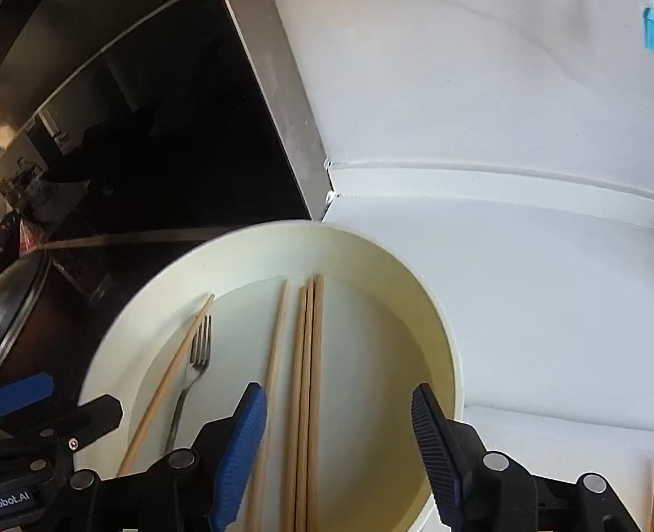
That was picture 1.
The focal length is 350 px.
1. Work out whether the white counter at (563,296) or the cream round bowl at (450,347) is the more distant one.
white counter
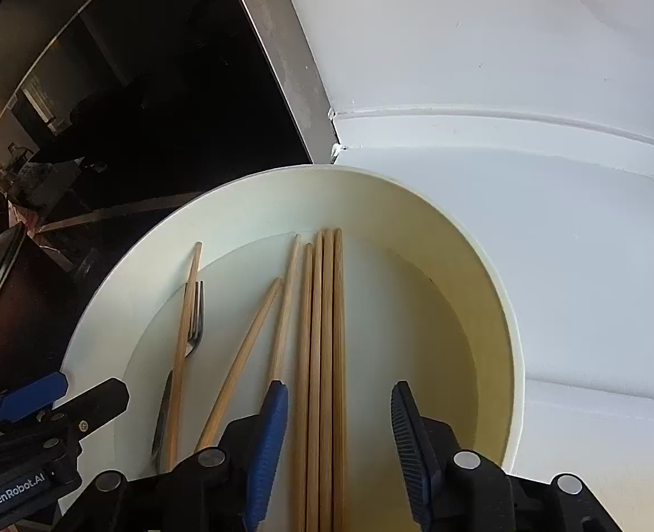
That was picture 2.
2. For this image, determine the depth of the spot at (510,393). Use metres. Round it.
0.11
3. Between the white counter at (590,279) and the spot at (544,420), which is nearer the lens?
spot at (544,420)
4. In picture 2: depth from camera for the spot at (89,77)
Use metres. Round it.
0.29
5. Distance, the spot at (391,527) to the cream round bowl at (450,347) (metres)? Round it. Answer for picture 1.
0.11
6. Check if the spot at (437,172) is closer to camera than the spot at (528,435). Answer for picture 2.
Nope.
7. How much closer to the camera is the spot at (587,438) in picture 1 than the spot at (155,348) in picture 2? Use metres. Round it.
0.08
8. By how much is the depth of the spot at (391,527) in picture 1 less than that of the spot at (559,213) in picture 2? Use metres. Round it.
0.08
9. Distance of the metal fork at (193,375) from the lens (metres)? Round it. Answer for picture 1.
0.27
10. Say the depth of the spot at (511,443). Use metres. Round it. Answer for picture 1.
0.18
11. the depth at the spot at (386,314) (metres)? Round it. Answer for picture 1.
0.27
